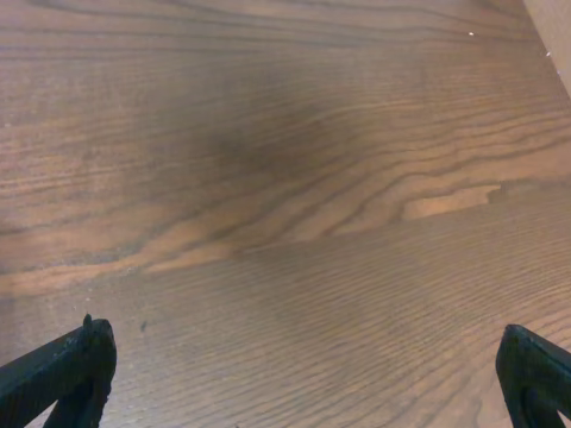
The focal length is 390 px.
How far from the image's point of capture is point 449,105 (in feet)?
1.322

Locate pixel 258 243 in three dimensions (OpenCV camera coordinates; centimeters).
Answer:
(-2.1, 2.3, 31.4)

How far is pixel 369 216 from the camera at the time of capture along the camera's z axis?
1.120 ft

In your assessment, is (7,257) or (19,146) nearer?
(7,257)

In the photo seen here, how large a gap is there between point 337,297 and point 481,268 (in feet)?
0.476

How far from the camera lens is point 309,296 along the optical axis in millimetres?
309

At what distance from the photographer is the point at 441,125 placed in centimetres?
39.2

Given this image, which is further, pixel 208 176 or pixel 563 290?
pixel 563 290

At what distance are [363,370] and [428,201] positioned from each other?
16.5 cm

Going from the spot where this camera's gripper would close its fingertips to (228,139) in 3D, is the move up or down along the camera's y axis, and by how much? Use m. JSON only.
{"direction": "up", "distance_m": 0.099}

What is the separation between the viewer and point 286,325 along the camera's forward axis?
29.8 centimetres

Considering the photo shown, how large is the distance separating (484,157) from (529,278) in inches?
5.07

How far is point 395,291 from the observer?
1.063 feet

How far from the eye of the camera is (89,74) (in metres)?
0.331

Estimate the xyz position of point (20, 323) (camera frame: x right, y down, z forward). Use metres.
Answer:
(-0.176, 0.073, 0.265)

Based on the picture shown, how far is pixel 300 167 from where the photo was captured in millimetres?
344

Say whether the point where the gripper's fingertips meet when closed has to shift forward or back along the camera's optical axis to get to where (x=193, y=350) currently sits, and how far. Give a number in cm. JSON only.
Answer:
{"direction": "forward", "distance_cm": 18.5}

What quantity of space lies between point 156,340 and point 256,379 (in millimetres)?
77

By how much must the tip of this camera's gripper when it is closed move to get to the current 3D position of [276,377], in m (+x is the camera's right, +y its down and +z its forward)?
(-0.011, 0.086, 0.190)

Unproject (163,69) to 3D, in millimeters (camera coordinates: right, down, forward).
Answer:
(-108, -128, 347)

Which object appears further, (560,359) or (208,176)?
(208,176)

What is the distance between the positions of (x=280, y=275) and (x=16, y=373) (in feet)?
0.809

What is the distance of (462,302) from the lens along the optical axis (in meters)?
0.333

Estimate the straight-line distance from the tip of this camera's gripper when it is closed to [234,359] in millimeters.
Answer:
206

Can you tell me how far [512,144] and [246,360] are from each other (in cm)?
35.1

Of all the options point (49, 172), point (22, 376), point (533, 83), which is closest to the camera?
point (22, 376)

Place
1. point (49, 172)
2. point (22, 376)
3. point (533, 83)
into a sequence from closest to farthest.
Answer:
point (22, 376)
point (49, 172)
point (533, 83)
